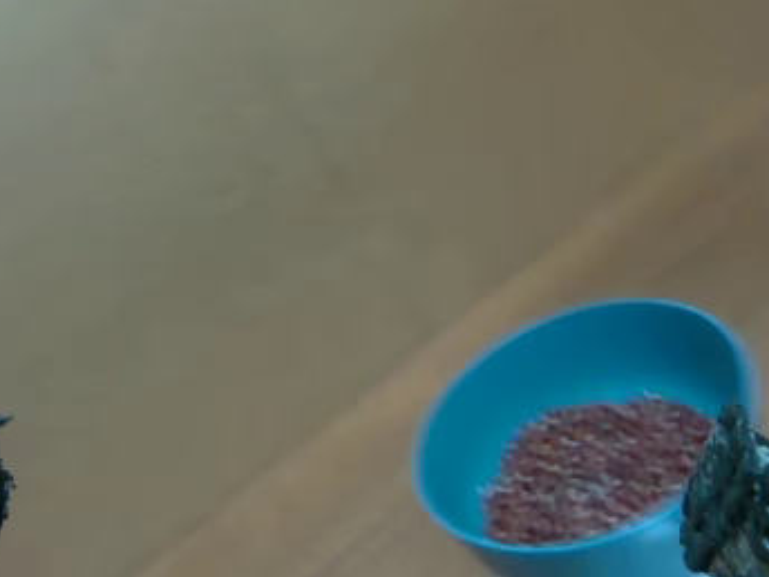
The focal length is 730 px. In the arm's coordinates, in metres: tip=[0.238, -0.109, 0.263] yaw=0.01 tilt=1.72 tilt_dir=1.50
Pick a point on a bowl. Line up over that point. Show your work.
Bowl: pixel (613, 352)
Where the gripper would land: below the picture
Error right in the picture ≈ 0.062 m
Error up in the picture ≈ 0.288 m
Picture right, in the arm's axes = (cos(yaw), sin(yaw)) = (cos(0.01), sin(0.01)) = (1.000, 0.010)
Picture up, in the arm's axes = (-sin(yaw), cos(yaw)) = (-0.010, 1.000)
Move = error right × picture right + error up × picture up = 0.062 × (1.000, 0.010) + 0.288 × (-0.010, 1.000) = (0.059, 0.289) m
New position = tip + move = (0.238, -0.109) + (0.059, 0.289) = (0.297, 0.180) m
Length of the move = √(0.059² + 0.289²) = 0.295 m
Lined up before moving (within 0.02 m)? 0.295 ≥ 0.02, so no
